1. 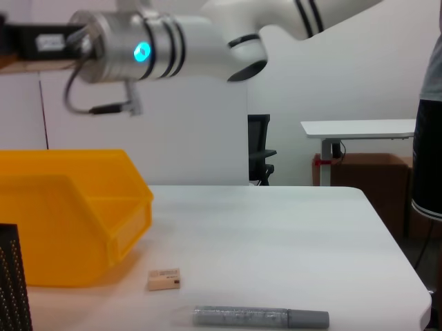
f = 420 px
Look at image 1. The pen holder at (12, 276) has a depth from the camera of 281 mm.
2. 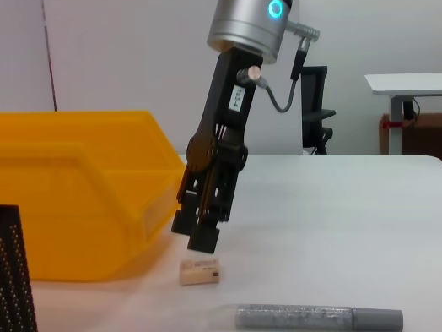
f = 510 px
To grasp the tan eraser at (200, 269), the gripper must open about 19 mm.
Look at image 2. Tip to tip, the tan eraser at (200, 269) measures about 31 mm.
